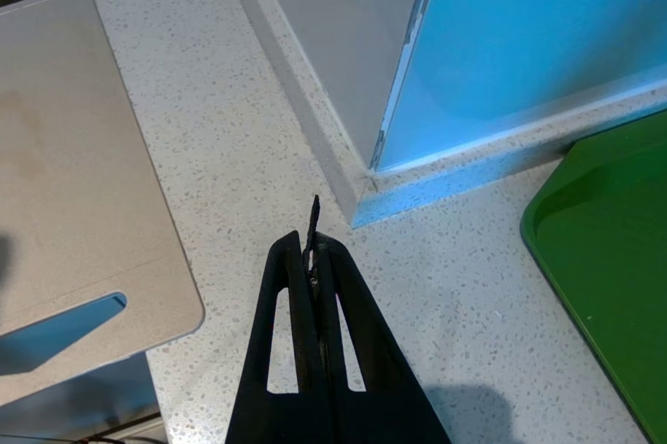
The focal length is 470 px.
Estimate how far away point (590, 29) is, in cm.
27.1
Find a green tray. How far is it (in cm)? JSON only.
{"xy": [649, 292], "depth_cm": 33.1}
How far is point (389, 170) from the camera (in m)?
0.33
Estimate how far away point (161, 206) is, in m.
0.37
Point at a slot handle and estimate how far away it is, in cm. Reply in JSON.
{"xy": [22, 343], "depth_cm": 33.3}
